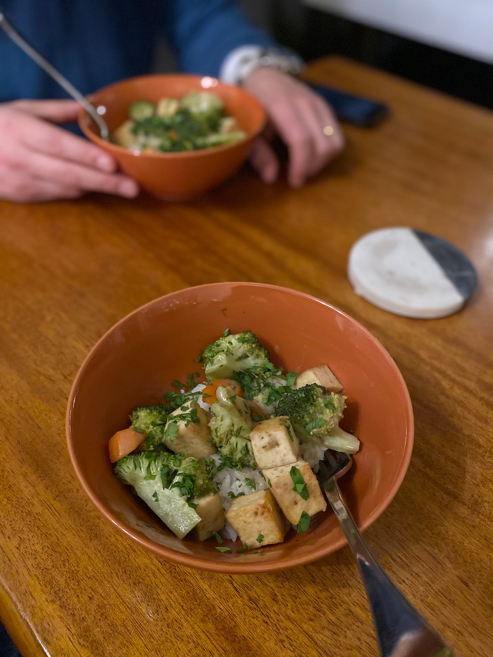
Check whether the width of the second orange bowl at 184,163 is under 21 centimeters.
yes
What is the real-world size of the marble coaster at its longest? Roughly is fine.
10 centimeters
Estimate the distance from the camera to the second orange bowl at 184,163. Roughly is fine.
50 centimeters
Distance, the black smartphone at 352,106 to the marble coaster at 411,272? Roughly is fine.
26 centimeters
